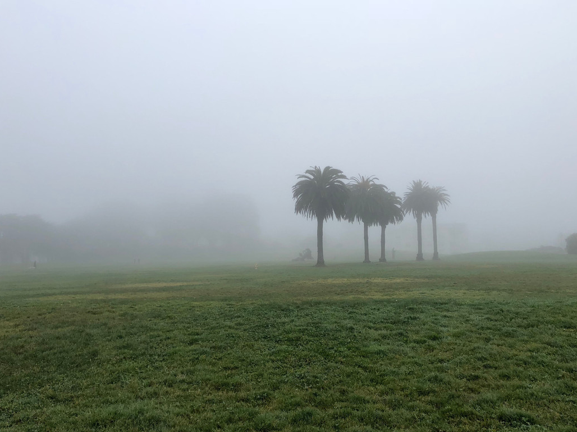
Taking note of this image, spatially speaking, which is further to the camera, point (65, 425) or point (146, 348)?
point (146, 348)

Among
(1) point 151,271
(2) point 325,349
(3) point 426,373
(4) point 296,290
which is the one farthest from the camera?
(1) point 151,271

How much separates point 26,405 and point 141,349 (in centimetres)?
335

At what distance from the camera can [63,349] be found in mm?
10566

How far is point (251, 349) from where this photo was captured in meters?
10.1

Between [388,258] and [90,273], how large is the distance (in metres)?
57.4

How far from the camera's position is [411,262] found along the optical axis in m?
50.2

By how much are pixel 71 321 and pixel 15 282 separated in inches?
957

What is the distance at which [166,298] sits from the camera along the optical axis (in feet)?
61.0

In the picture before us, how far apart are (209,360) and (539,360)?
8463 mm

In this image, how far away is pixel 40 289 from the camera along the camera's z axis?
24.7 metres

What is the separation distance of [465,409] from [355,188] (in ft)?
168

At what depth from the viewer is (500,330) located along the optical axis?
10.7m

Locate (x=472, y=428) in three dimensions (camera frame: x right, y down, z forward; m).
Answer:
(3.13, 3.62, 5.72)

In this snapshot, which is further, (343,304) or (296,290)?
(296,290)

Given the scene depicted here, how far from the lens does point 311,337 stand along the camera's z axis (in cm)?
1098

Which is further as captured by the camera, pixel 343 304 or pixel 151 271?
pixel 151 271

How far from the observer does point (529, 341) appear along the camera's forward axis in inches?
378

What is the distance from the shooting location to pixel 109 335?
464 inches

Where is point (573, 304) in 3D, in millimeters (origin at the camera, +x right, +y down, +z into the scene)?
(11262, 3488, 13299)

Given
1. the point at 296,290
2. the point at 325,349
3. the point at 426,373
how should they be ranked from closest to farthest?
the point at 426,373 < the point at 325,349 < the point at 296,290

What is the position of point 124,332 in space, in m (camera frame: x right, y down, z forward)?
(-5.88, 4.20, 12.03)

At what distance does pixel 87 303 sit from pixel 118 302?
1.60 meters
